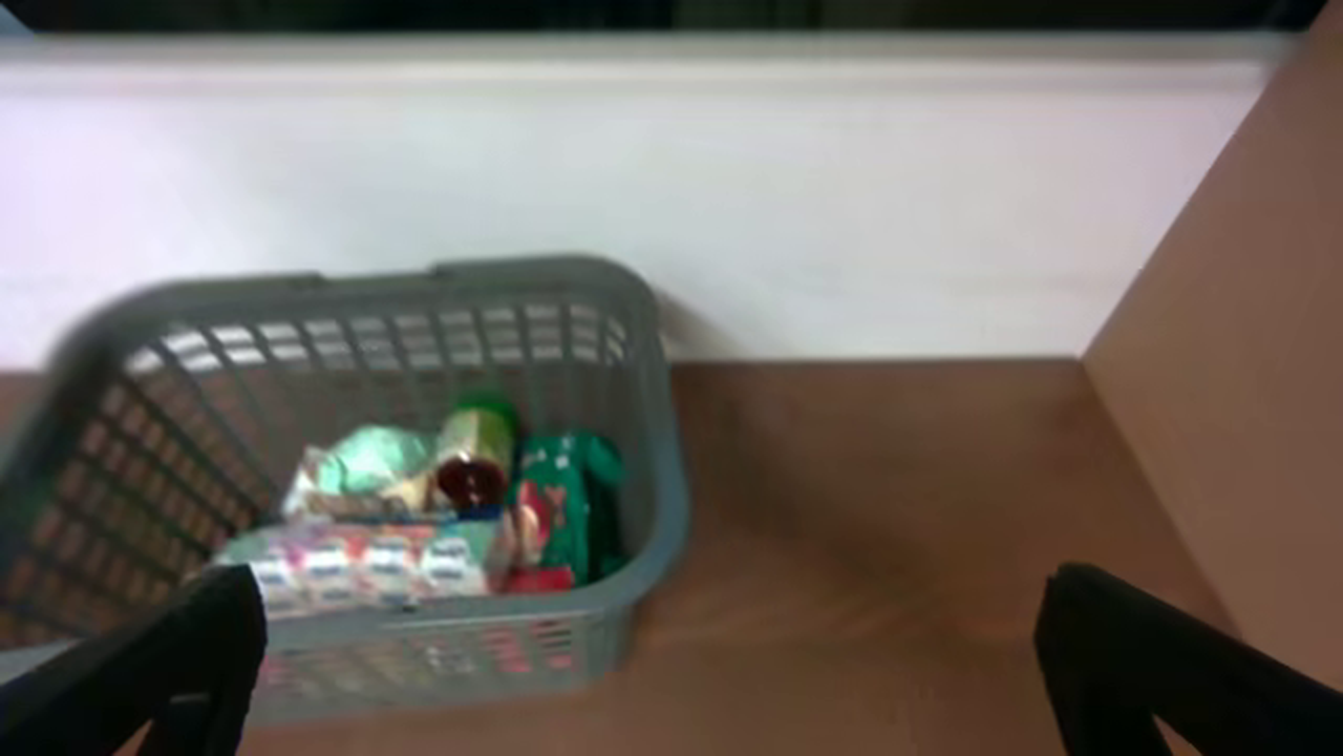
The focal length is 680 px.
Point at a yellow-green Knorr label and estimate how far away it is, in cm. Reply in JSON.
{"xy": [473, 439], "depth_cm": 59.0}
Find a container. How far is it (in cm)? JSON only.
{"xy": [217, 374], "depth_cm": 57.9}
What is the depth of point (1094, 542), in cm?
70.4
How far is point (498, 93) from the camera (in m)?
0.602
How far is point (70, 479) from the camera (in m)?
0.469
